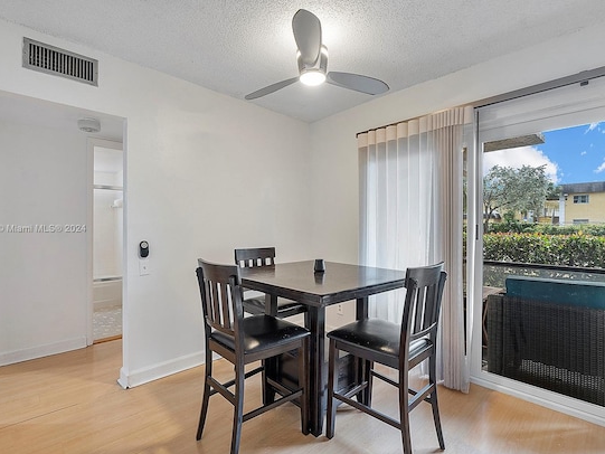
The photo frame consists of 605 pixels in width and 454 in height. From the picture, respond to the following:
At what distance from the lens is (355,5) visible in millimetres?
1851

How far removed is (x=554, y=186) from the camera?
2353mm

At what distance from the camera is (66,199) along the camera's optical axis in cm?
332

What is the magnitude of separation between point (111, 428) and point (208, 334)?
34.0 inches

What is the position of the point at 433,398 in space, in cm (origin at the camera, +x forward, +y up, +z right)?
(186, -98, 75)

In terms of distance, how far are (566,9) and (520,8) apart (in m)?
0.27

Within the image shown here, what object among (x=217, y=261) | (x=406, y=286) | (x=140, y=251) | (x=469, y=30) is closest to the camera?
(x=406, y=286)

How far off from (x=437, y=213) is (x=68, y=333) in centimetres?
377

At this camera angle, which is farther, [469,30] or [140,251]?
[140,251]

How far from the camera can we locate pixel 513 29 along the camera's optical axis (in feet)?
6.88

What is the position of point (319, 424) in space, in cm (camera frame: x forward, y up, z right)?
(194, -118, 10)

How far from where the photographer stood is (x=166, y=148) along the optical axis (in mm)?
2772

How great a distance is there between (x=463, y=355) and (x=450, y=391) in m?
0.30

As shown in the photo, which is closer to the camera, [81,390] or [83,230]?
[81,390]

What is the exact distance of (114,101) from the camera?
8.13 feet

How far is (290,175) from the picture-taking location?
379 cm

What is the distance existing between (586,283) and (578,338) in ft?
1.24

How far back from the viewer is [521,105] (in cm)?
237

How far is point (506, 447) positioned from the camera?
185cm

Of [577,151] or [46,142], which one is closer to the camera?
[577,151]

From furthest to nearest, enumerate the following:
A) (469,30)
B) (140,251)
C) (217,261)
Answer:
(217,261) → (140,251) → (469,30)

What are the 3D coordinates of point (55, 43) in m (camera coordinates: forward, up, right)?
(2.19, 1.24, -1.66)

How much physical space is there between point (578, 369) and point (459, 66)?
2.34 meters
